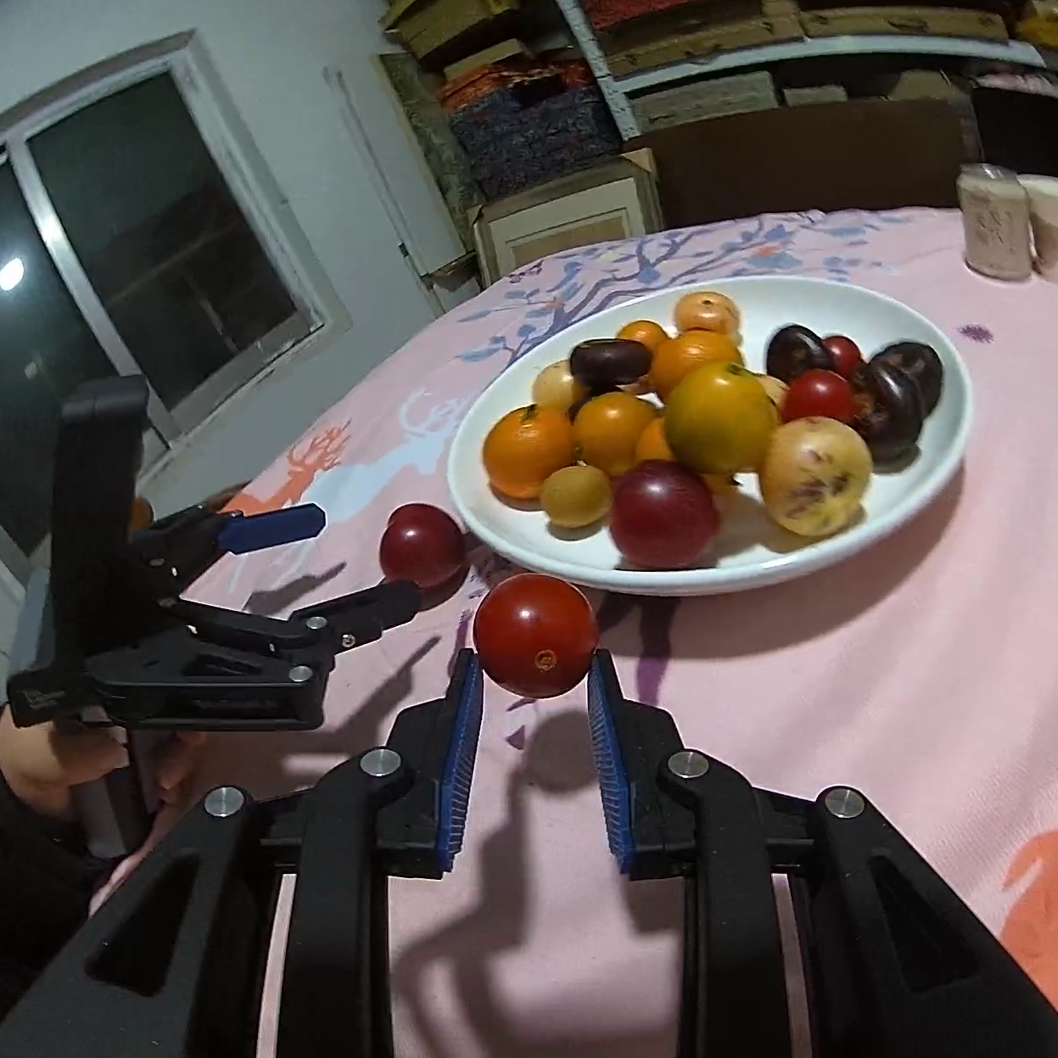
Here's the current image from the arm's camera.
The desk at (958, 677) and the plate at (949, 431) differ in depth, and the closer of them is the desk.
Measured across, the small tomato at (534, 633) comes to 28 mm.
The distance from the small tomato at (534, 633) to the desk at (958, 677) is 128 mm.
